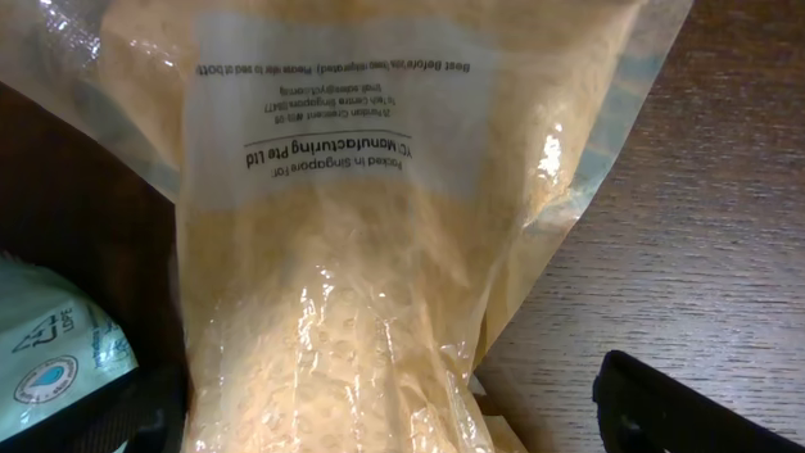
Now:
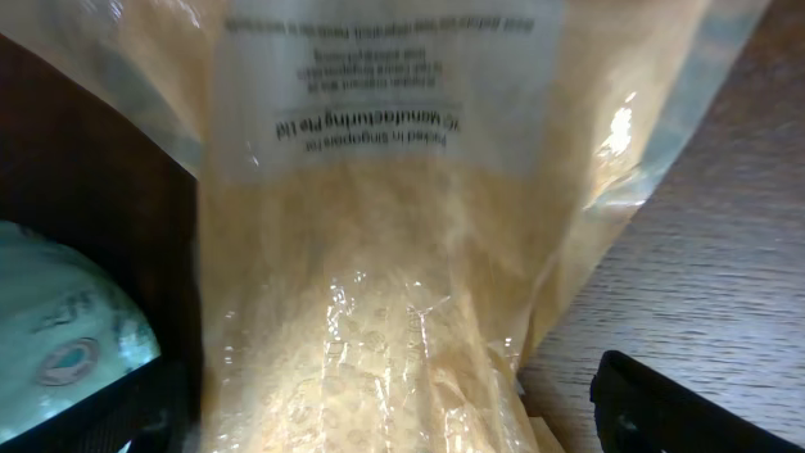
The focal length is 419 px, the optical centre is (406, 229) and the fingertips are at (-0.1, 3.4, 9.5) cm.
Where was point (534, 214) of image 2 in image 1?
[477, 231]
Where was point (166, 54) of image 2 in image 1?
[142, 90]
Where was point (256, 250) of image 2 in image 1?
[230, 269]
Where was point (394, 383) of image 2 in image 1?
[363, 389]
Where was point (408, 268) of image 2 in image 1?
[373, 281]
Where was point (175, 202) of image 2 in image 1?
[151, 222]
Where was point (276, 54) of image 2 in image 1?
[245, 90]
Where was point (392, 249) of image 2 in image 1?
[357, 264]
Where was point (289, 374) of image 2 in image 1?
[264, 383]
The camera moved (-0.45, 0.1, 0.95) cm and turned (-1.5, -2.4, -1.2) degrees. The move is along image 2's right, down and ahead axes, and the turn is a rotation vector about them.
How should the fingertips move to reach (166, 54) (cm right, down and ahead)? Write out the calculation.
In image 1: (142, 90)
Lens distortion: small
Corrected for the turn = (142, 90) rotated by (1.5, 2.4, 1.2) degrees = (167, 76)
Disparity in y = 76 − 54 = 22 px
Pixels from centre = 76 − 229 = -153 px
Depth = (focal length × move down − pixels from centre × move ahead) ÷ disparity = (419 × 0.1 − (-153) × 0.95) ÷ 22 = (41.9 − (-145.35)) ÷ 22 = 187.25 ÷ 22 = 8.5 cm
Right of the camera = (x − centre x) × depth ÷ focal length = (166 − 406) × 8.5 ÷ 419 = -4.9 cm
Down from the camera = (y − centre y) × depth ÷ focal length = (54 − 229) × 8.5 ÷ 419 = -3.6 cm
From the fingertips = (right, down, depth) − fingertips = (-4.9, -3.6, 8.5) − (-0.1, 3.4, 9.5) = (-4.8, -7.0, -1.0) cm
Would closing now pinch that exact spot? no
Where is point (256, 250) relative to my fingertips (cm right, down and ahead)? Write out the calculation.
In image 1: (230, 269)
Lens distortion: small
Corrected for the turn = (230, 269) rotated by (1.5, 2.4, 1.2) degrees = (250, 254)
Disparity in x = 250 − 256 = -6 px, too small to triangulate
Estimated depth ≈ 9.3 cm
Right of the camera = (x − centre x) × depth ÷ focal length = (256 − 406) × 9.3 ÷ 419 = -3.3 cm
Down from the camera = (y − centre y) × depth ÷ focal length = (250 − 229) × 9.3 ÷ 419 = 0.5 cm
From the fingertips = (right, down, depth) − fingertips = (-3.3, 0.5, 9.3) − (-0.1, 3.4, 9.5) = (-3.2, -2.9, -0.2) cm
Would closing now pinch that exact spot? no
